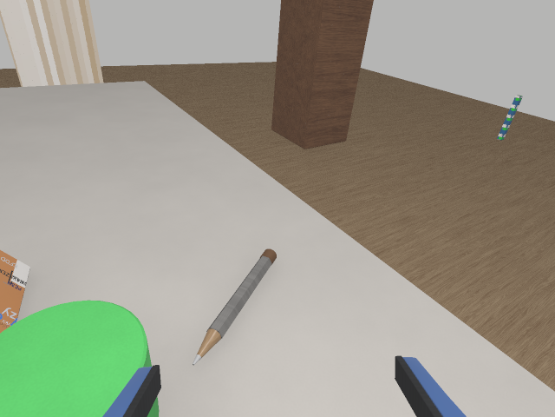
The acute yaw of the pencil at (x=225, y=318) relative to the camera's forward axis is 20 degrees.
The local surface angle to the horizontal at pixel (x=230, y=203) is 0 degrees.
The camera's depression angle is 32 degrees.
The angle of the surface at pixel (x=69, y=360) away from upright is 90 degrees.
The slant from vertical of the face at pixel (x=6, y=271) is 34 degrees.
